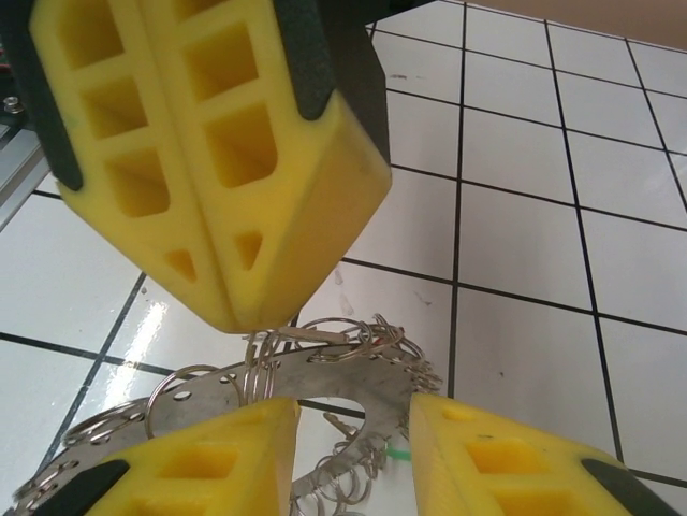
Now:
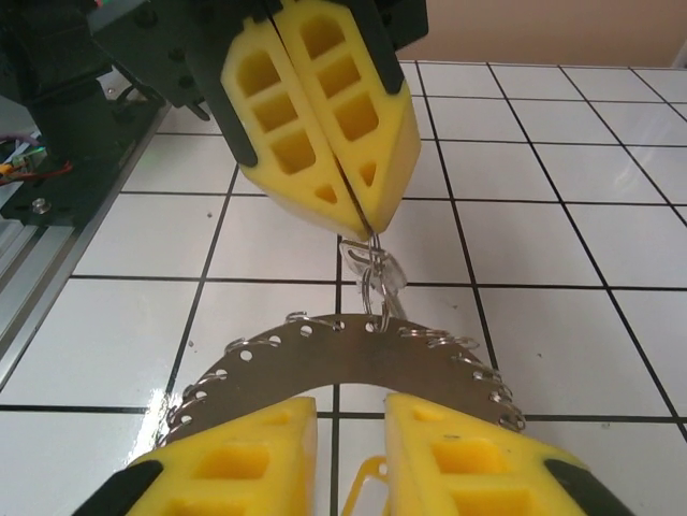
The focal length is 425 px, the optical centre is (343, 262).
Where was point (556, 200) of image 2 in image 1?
[572, 202]
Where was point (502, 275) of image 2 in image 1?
[489, 278]
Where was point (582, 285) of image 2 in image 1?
[570, 305]
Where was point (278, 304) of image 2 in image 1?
hidden
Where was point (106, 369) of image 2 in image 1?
[53, 302]
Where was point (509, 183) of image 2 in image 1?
[526, 172]
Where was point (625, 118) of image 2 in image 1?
[677, 118]
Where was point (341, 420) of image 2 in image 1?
hidden
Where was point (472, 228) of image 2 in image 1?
[472, 218]
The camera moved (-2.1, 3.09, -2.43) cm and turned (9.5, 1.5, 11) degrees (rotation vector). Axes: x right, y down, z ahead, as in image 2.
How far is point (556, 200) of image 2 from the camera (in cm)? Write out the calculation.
Match in image 1: (572, 202)
Lens distortion: small
Corrected for the turn = (572, 202) rotated by (-9.5, -1.5, -11) degrees = (546, 233)
Parallax in y = 233 − 200 = 33 px
Pixels from centre = 233 − 262 = -29 px
Depth = (focal length × move down − pixels from centre × move ahead) / parallax = (425 × 3.09 − (-29) × (-2.43)) / 33 = (1313.25 − 70.47) / 33 = 1242.78 / 33 = 37.7 cm
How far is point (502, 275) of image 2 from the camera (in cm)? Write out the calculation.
Match in image 1: (489, 278)
Lens distortion: small
Corrected for the turn = (489, 278) rotated by (-9.5, -1.5, -11) degrees = (486, 321)
Parallax in y = 321 − 275 = 46 px
Pixels from centre = 321 − 262 = 59 px
Depth = (focal length × move down − pixels from centre × move ahead) / parallax = (425 × 3.09 − 59 × (-2.43)) / 46 = (1313.25 − (-143.37)) / 46 = 1456.62 / 46 = 31.7 cm
